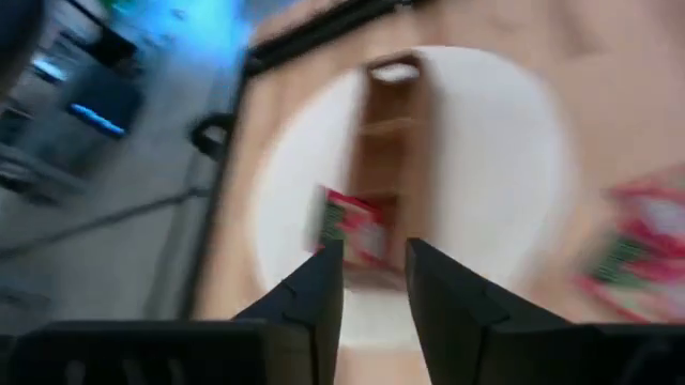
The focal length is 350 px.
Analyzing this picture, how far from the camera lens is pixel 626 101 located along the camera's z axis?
0.984 ft

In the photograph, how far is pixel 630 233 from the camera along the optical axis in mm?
259

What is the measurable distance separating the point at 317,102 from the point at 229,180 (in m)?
0.179

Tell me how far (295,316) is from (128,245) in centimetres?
238.6

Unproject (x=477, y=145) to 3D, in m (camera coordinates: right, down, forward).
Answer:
(0.134, -0.050, 0.350)

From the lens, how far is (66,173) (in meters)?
2.730

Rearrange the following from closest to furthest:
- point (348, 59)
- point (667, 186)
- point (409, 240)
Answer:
1. point (409, 240)
2. point (667, 186)
3. point (348, 59)

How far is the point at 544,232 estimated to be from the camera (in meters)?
0.287

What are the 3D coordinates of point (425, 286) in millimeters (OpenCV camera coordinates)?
(20, 22, 85)

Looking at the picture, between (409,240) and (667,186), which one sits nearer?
(409,240)

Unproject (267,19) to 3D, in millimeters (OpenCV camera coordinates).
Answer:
(-160, -360, 705)

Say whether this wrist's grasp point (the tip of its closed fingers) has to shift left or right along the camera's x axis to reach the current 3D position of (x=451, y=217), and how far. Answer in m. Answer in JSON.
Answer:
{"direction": "right", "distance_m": 0.091}

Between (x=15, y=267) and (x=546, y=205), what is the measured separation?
3.662m

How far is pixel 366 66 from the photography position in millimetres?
401

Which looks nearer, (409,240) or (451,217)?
(409,240)

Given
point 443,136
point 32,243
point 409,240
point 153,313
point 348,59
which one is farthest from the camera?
point 32,243

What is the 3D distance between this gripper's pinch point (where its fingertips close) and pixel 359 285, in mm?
237

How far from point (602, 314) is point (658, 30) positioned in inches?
10.47

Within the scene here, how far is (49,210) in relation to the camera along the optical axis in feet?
9.478

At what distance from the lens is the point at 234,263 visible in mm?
443

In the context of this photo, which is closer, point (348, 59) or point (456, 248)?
point (456, 248)

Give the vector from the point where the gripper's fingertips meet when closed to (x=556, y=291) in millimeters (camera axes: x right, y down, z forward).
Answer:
(153, 55, 156)

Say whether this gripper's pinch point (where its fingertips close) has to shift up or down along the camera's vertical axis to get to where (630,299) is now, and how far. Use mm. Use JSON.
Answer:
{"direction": "down", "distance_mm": 55}

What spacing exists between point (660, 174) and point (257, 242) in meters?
0.404

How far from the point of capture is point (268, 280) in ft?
1.324

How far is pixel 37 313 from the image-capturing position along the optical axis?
84.93 inches

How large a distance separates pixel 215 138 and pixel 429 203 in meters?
0.405
